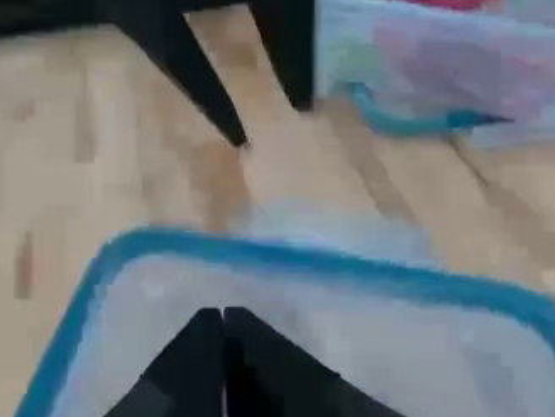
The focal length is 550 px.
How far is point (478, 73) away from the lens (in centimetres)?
37.1

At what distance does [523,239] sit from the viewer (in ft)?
1.088

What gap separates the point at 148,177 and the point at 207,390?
0.967 ft

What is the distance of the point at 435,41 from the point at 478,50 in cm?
2.4

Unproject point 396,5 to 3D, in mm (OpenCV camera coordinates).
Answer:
(68, -120, 354)

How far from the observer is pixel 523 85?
0.372 metres

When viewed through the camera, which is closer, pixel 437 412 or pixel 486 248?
pixel 437 412

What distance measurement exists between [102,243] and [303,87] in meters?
0.176

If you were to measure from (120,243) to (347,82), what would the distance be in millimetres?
202

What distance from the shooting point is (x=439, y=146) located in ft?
1.274

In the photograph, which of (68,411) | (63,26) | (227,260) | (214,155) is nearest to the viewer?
(68,411)

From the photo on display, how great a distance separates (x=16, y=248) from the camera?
0.980 ft

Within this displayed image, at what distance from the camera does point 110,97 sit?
0.412 m

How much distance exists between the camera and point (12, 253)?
0.972 ft

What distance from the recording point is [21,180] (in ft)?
1.116

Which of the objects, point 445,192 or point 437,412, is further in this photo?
point 445,192

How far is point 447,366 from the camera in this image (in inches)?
10.75

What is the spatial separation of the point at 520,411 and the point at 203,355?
0.226 meters

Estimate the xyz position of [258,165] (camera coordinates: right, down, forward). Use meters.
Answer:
(-0.014, -0.028, 0.364)

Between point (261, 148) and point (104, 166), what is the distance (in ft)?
0.348

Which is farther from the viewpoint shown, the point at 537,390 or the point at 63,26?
the point at 63,26

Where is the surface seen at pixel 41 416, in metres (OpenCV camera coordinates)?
(-0.107, 0.095, 0.231)

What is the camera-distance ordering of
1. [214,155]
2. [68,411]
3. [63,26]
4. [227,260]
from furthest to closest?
[63,26] > [214,155] > [227,260] > [68,411]
